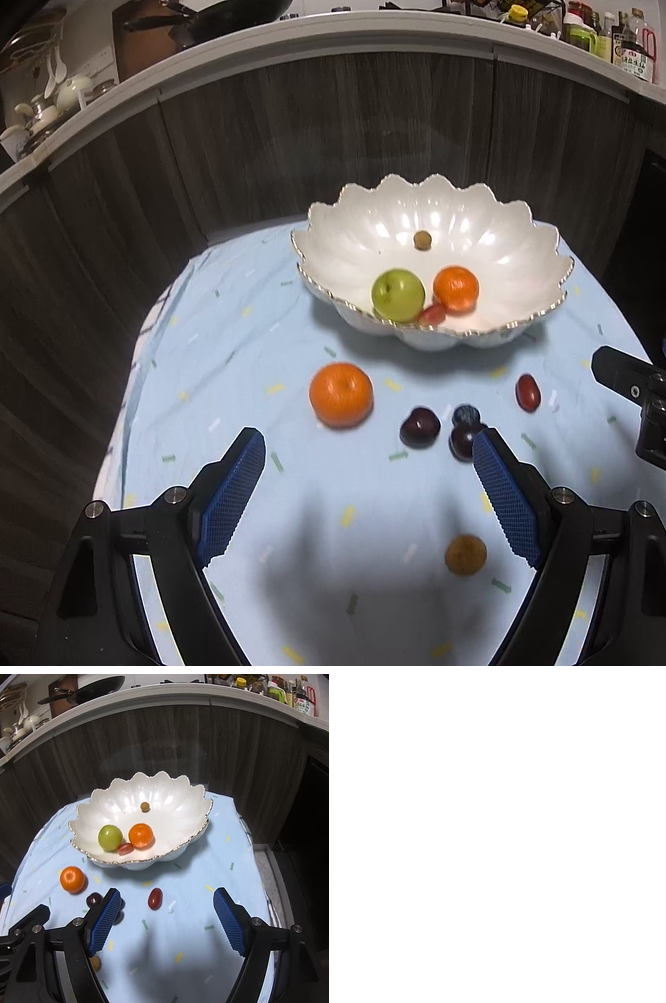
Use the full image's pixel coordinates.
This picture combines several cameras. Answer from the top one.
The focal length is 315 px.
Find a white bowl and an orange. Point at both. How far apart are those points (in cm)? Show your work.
White bowl: pixel (516, 246), depth ≈ 33.4 cm
Orange: pixel (342, 394), depth ≈ 21.8 cm
Gap in the image plane ≈ 25.0 cm
Depth gap = 33.4 - 21.8 = 11.6 cm
Straight-line distance = √(gap in the image plane² + depth gap²) = √(25.0² + 11.6²) = 27.6 cm
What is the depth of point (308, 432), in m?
0.23
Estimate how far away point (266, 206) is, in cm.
54.1
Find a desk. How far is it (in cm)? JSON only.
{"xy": [208, 358], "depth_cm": 28.3}
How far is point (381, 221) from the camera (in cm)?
37.9
